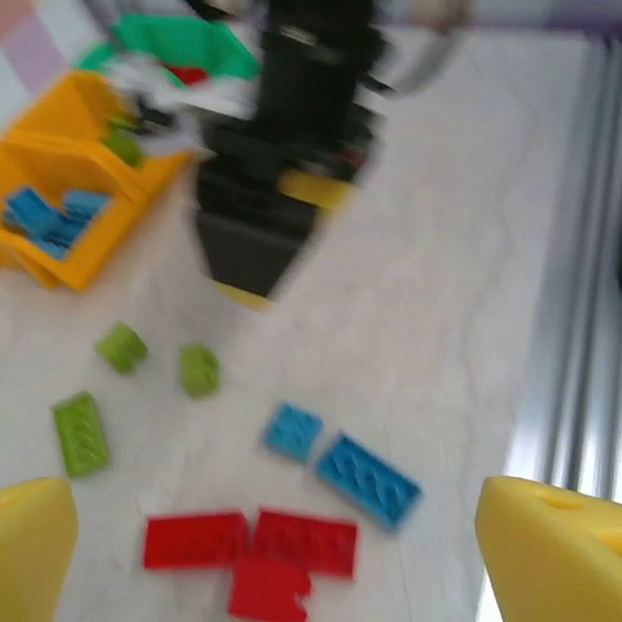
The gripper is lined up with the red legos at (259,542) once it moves 0.01 m to the left and 0.19 m down.
